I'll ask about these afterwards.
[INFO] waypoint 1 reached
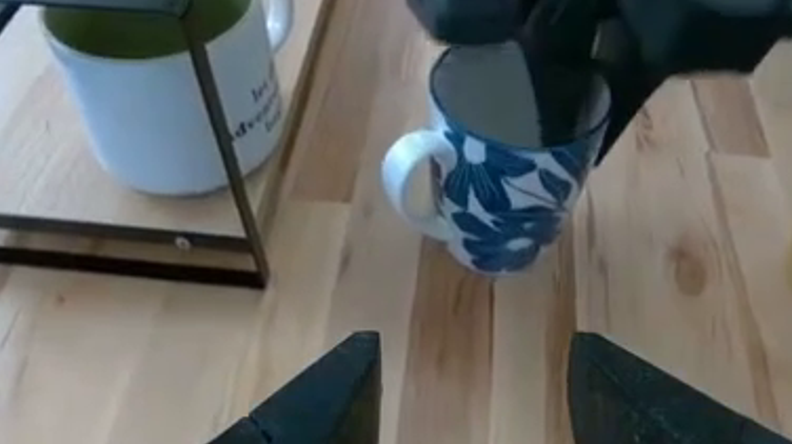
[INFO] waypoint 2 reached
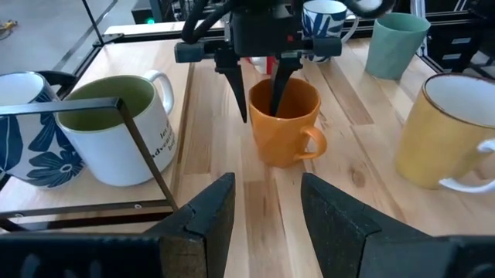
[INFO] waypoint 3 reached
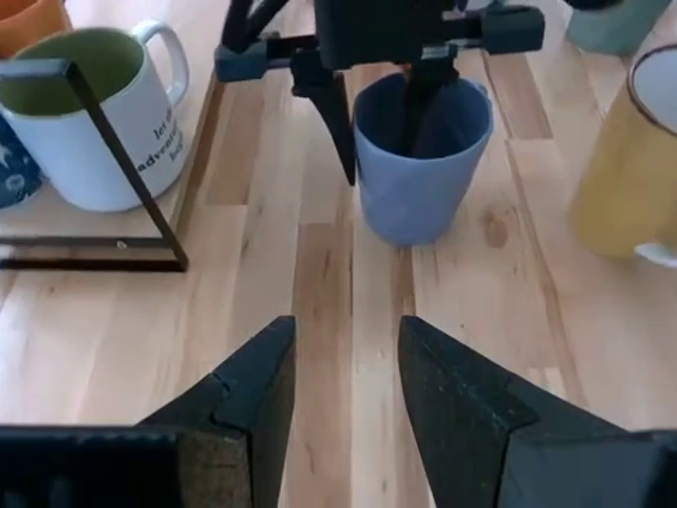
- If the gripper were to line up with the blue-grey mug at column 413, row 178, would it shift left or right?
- right
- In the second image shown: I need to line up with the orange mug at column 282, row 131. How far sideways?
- 0.028 m right
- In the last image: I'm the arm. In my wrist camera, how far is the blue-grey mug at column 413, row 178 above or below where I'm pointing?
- 0.006 m up
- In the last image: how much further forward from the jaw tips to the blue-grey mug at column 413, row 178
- 0.180 m
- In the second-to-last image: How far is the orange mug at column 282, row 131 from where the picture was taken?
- 0.288 m
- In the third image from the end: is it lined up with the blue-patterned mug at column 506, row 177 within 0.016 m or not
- no
